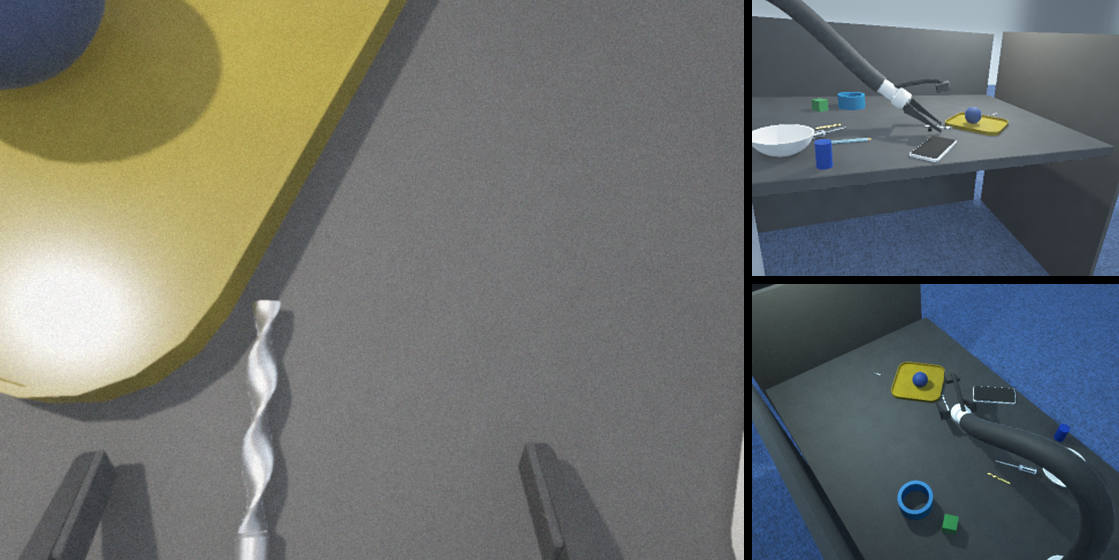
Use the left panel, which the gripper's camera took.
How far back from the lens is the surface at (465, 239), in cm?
13.0 cm
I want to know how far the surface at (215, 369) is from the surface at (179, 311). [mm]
15 mm
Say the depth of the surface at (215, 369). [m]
0.118 m
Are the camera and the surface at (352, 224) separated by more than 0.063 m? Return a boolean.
True
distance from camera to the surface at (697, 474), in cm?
11.5 cm
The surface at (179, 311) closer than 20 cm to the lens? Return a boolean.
True
